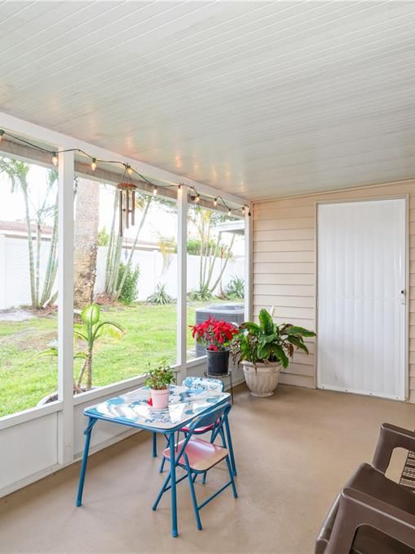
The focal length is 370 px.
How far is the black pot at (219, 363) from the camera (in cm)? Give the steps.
Opposite edges: (218, 350), (218, 376)
Actual size ≈ 27.8 cm
Size in pixels = 376 - 350 = 26 px
Distance from the camera = focal length · actual size / size in pixels = 370 · 27.8 / 26 = 395.6 cm
